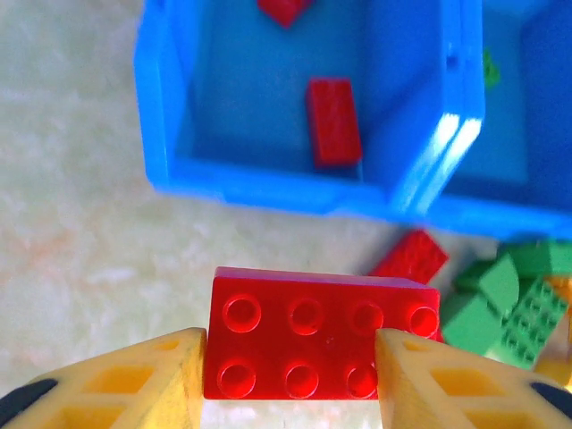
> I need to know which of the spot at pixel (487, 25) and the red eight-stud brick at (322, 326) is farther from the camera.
the spot at pixel (487, 25)
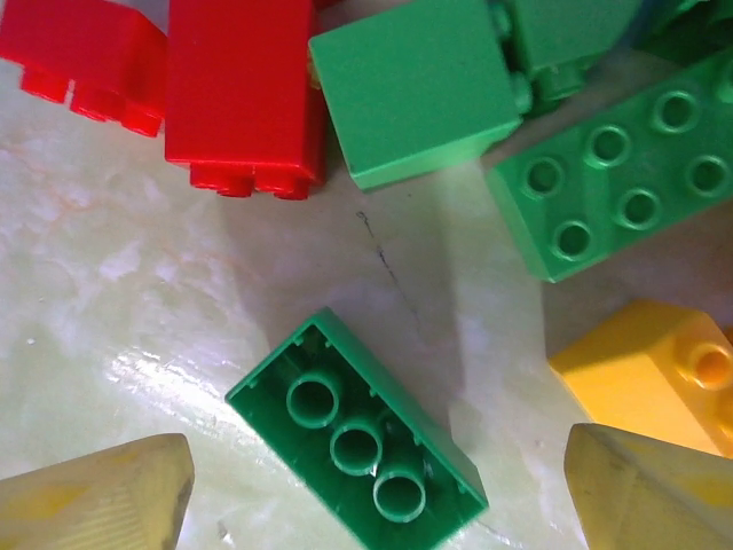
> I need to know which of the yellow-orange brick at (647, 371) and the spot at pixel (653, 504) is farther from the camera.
the yellow-orange brick at (647, 371)
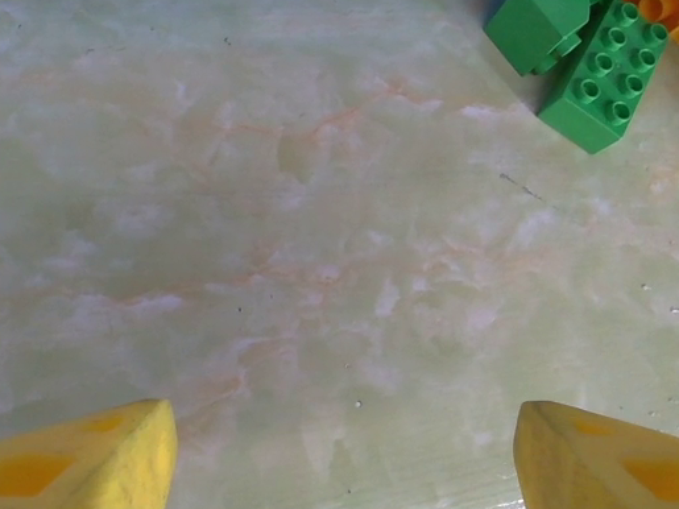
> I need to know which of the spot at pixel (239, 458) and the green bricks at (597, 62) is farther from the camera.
the green bricks at (597, 62)
